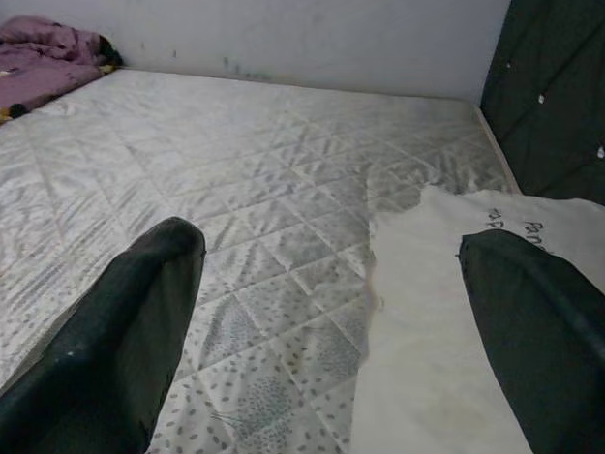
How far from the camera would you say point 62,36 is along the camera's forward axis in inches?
51.91

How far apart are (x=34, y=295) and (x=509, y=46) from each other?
115.5cm

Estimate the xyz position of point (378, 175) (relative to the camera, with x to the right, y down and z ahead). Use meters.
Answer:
(0.167, -0.112, 0.866)

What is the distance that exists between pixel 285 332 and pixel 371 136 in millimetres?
639

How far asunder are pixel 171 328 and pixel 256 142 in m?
0.922

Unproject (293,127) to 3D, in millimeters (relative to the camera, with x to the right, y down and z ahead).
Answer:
(-24, -265, 1048)

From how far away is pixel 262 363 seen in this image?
1.641 feet

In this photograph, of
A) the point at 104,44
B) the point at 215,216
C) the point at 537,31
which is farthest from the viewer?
the point at 104,44

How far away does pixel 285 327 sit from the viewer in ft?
1.787

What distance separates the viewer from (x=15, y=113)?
1.060m

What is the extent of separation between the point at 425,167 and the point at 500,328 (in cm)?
85.8

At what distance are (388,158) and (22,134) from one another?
2.987 feet

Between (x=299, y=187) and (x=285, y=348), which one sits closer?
(x=285, y=348)

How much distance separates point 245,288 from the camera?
597mm

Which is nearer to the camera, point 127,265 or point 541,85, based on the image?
point 127,265

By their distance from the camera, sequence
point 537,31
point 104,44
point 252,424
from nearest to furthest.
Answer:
point 252,424 → point 537,31 → point 104,44

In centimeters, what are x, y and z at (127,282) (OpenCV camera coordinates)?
(-3.0, 0.9, 6.7)

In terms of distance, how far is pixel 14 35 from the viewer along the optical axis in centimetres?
136.3

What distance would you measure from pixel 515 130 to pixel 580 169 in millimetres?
304

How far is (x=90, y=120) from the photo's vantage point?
1058 mm

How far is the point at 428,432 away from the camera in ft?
1.045

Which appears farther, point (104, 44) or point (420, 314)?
point (104, 44)

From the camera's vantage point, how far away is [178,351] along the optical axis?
8.8 cm
